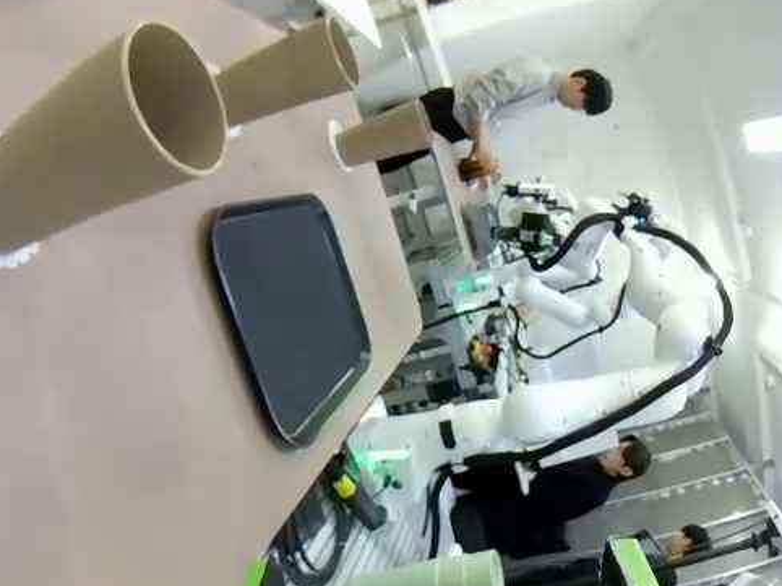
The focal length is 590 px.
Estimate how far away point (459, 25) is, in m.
3.650
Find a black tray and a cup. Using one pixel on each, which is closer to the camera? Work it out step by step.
Black tray: pixel (276, 258), depth ~ 66.8 cm
Cup: pixel (128, 129), depth ~ 22.3 cm
Comparison: 22.3 < 66.8
Closer: cup
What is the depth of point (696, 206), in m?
4.512
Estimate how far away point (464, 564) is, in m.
0.921
